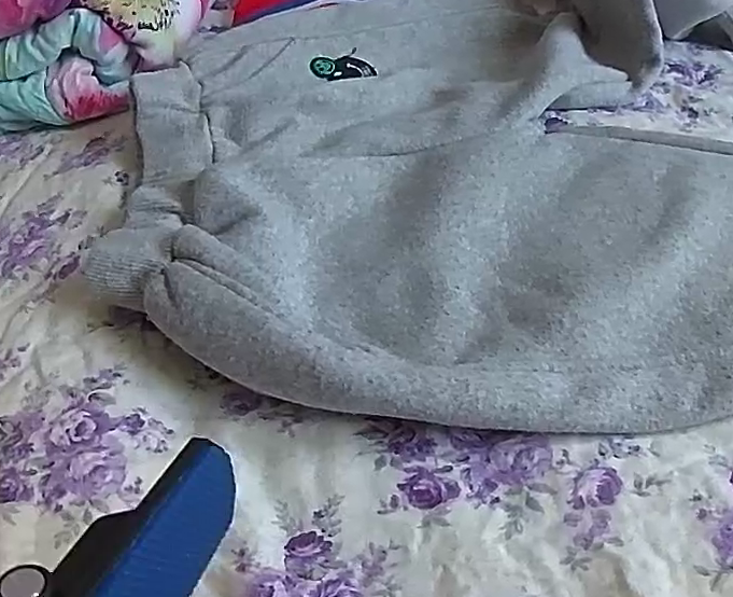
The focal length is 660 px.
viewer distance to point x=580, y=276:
29.8 centimetres
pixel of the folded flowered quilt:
x=58, y=29
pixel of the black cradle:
not in view
